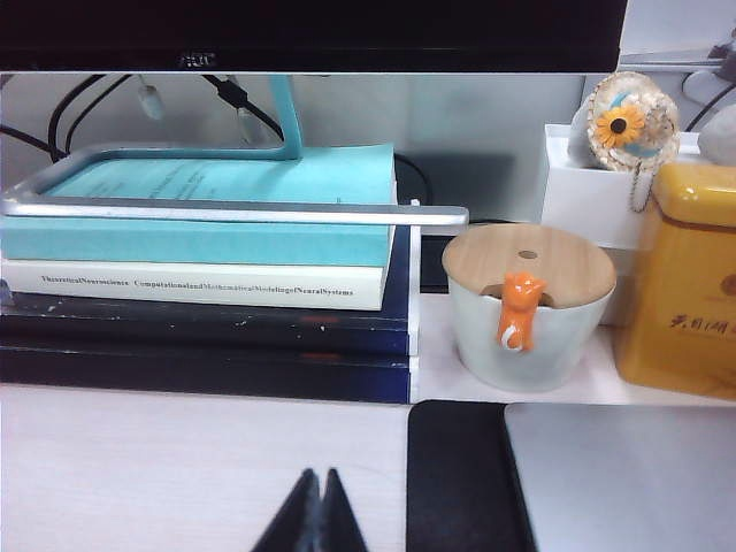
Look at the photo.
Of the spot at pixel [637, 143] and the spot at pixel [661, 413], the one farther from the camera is the spot at pixel [637, 143].
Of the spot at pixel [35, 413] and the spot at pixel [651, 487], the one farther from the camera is the spot at pixel [35, 413].
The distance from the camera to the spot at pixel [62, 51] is 0.336 meters.
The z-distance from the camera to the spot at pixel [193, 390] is 0.334 meters.
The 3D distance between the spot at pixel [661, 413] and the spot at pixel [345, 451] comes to 0.177 meters.
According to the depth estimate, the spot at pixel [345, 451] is 0.297 meters from the camera.
